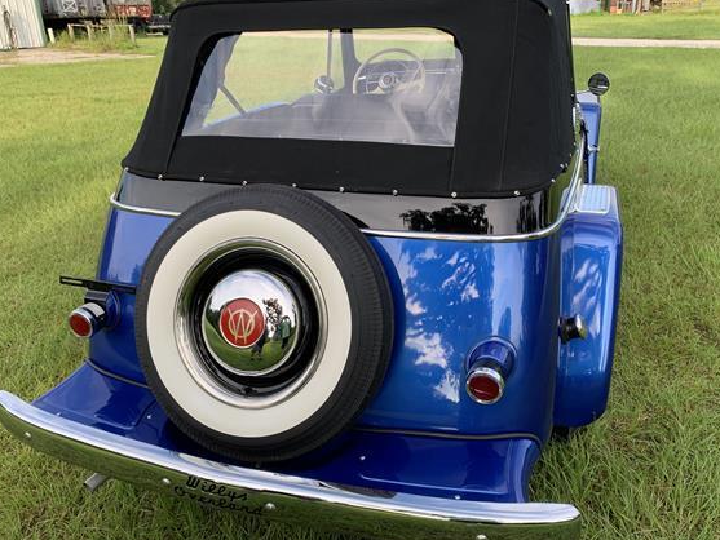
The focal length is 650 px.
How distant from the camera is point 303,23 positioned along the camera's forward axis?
6.76ft

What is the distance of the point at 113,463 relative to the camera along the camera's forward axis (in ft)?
5.66

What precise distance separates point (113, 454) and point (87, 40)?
2325 cm

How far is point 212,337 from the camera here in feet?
5.73

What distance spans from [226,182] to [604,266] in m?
1.20

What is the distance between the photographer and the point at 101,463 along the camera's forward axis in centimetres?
175

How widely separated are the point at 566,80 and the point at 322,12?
41.4 inches

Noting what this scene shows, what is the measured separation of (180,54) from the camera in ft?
7.08

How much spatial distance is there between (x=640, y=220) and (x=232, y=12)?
3.24 meters

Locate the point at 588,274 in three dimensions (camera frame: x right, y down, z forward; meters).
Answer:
(0.72, 0.01, 2.03)

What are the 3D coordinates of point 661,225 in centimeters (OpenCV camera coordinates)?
(197, -29, 424)

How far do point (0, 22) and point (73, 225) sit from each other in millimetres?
21185

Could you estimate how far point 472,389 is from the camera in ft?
5.49

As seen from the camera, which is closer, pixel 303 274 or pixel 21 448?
pixel 303 274

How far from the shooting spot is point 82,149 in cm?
701

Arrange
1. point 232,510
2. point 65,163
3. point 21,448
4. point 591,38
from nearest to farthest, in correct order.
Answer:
point 232,510 < point 21,448 < point 65,163 < point 591,38

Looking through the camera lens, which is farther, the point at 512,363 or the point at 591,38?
the point at 591,38

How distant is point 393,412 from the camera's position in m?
1.80

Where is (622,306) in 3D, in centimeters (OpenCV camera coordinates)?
(133, 19, 330)

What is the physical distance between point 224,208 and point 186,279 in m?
0.22

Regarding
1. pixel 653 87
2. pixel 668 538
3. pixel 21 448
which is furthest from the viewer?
pixel 653 87

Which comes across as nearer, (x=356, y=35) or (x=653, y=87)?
(x=356, y=35)

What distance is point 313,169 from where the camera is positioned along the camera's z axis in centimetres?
195
